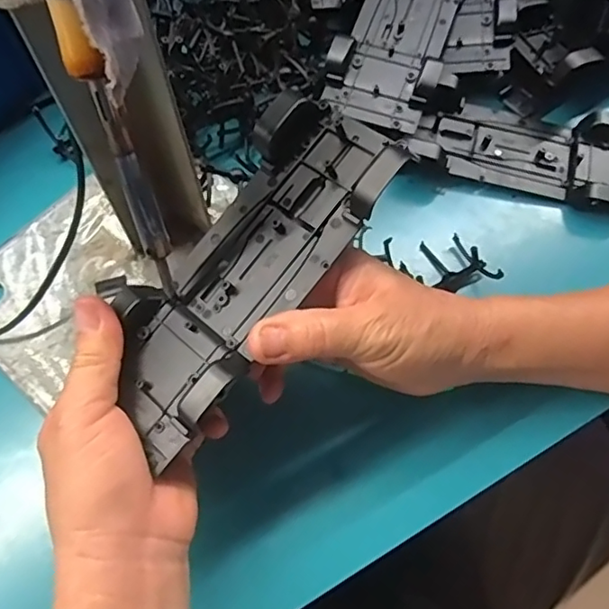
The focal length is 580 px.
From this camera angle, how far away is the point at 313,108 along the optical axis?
0.991ft

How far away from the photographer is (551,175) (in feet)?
1.360

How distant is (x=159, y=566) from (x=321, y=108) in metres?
0.233

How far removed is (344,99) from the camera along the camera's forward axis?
41.3cm

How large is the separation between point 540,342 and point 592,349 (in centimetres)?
2.8

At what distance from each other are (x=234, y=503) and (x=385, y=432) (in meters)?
0.095

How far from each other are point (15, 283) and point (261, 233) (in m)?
0.198

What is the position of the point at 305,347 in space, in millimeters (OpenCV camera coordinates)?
(1, 19, 262)

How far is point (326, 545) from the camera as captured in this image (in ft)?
1.016

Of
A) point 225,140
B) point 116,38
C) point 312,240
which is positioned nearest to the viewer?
point 116,38

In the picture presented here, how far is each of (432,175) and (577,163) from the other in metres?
0.105

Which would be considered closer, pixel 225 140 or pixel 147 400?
pixel 147 400

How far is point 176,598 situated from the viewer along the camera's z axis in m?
0.249

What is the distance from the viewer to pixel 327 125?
11.88 inches

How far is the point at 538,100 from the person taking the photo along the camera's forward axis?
17.01 inches

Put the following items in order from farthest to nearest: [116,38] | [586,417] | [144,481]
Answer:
[586,417] > [144,481] > [116,38]

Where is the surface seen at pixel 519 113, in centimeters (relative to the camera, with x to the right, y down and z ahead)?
(16.2, -14.4, 43.6)

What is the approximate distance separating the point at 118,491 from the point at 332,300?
13.0 centimetres

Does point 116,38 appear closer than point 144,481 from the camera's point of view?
Yes

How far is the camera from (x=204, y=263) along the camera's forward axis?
0.299 m

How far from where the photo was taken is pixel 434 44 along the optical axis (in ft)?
1.414

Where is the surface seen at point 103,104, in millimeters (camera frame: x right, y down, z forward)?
(-80, -80, 230)

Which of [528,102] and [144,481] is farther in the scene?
[528,102]
